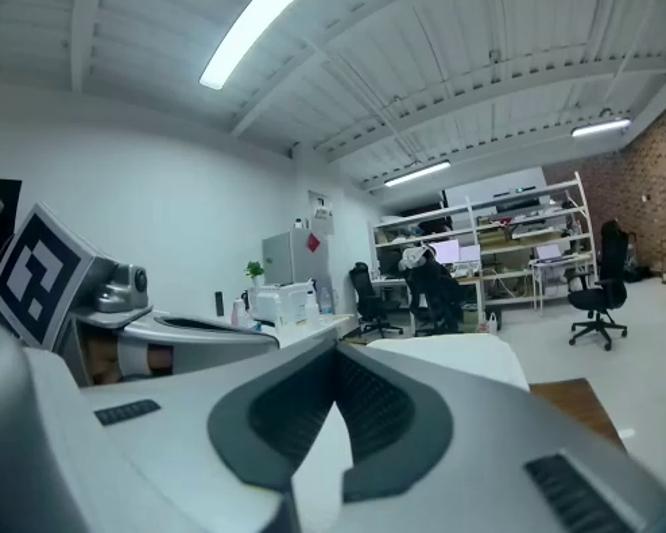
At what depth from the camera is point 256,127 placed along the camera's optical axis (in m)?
2.030

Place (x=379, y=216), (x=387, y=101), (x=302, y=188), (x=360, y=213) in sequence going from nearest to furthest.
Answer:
(x=387, y=101)
(x=302, y=188)
(x=360, y=213)
(x=379, y=216)

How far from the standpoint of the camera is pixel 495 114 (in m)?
1.810

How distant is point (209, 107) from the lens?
1516 mm

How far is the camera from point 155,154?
128.0 centimetres

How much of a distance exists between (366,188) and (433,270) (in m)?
2.695

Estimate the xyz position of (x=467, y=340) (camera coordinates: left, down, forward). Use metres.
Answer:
(-0.396, 0.230, 0.526)

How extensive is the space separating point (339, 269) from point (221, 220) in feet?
5.385

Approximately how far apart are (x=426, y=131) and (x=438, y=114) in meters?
0.623

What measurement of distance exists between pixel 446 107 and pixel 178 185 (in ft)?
9.666

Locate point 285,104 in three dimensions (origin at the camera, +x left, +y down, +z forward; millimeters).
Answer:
(527, -1722, 1733)

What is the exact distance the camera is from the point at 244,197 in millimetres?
1997

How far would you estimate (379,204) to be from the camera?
4486mm

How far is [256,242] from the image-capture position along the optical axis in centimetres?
209.7

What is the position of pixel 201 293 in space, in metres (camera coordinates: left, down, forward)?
(1.164, 0.261, 1.622)

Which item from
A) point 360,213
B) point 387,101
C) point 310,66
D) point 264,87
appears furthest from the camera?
point 360,213

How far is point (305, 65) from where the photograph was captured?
110.0cm

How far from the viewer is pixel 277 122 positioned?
1999 millimetres

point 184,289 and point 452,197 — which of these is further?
point 452,197

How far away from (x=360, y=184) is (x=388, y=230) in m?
1.174

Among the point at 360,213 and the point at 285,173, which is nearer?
the point at 285,173

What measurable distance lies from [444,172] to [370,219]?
181.3cm

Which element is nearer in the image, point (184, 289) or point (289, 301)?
point (289, 301)
